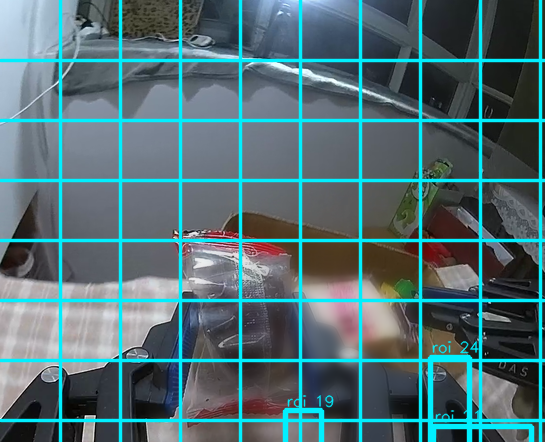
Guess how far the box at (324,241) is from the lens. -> 33.2 centimetres
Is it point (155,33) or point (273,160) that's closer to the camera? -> Point (273,160)
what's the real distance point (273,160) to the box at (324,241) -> 42.3 centimetres
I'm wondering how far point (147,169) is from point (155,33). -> 72.0 centimetres
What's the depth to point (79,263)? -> 68.5 centimetres
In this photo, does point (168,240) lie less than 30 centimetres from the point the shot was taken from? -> No
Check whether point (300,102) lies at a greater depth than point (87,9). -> No
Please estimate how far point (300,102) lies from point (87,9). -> 96.3 centimetres
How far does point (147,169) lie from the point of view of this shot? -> 61.5 centimetres
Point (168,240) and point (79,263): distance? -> 27.2 centimetres
